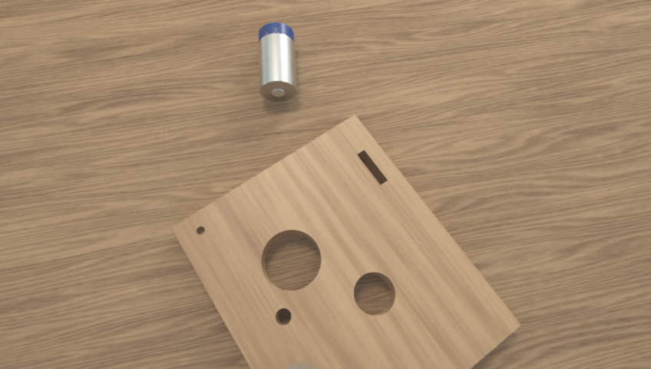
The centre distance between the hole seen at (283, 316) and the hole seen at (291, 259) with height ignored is 4.1cm.
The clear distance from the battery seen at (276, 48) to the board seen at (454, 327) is 4.8cm.
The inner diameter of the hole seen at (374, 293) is 3.1cm.
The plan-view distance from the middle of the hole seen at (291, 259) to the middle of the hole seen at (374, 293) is 6.6cm.
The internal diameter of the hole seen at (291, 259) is 4.5cm.
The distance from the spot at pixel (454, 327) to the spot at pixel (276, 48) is 26.4cm.
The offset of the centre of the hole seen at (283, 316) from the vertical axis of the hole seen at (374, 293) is 6.8cm.
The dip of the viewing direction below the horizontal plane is 72 degrees.
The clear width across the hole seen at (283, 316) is 1.2cm.
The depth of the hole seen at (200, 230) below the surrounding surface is 0.7cm.
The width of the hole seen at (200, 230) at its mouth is 0.6cm.
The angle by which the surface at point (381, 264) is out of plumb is 90 degrees.
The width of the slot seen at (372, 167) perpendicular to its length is 0.8cm.
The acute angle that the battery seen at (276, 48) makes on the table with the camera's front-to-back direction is 8 degrees.
